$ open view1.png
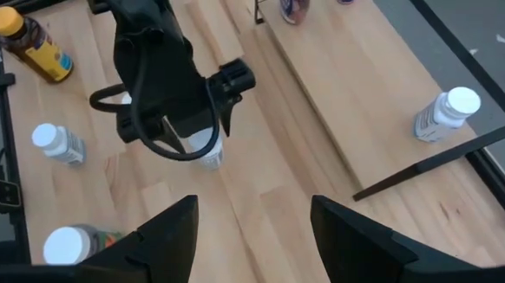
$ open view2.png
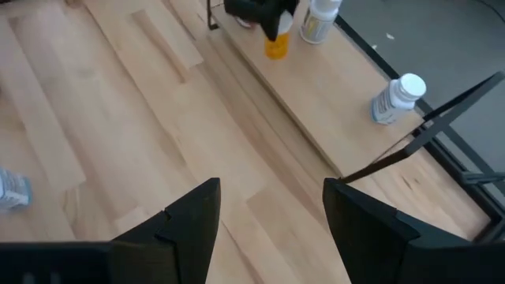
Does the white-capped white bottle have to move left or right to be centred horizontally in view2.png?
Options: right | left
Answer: left
